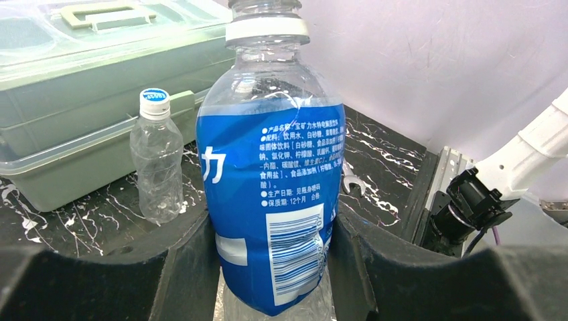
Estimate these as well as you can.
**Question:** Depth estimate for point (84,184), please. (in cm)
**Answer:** Point (84,184) sits about 41.6cm away.

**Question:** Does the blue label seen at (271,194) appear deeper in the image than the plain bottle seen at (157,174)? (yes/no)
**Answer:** No

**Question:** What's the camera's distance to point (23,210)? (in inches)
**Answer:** Looks like 15.9in.

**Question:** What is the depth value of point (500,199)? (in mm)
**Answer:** 430mm, roughly.

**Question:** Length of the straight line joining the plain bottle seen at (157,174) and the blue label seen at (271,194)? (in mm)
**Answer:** They're about 299mm apart.

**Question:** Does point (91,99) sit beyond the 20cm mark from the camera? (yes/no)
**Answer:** Yes

